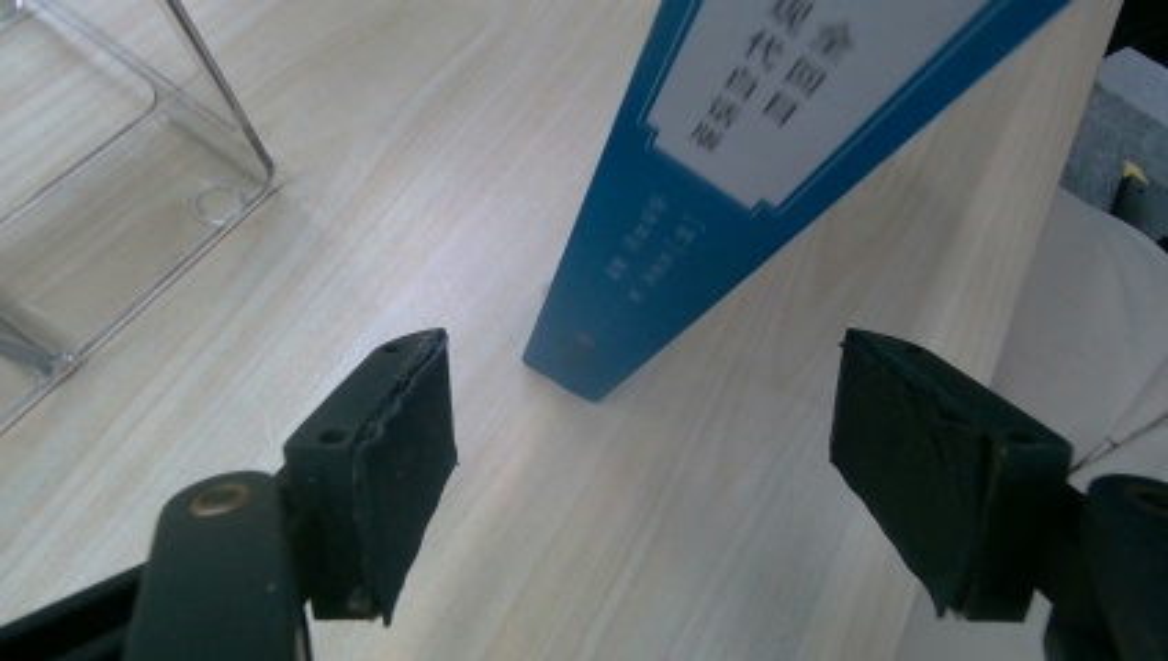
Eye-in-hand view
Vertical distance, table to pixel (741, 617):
0 cm
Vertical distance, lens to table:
18 cm
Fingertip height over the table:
8 cm
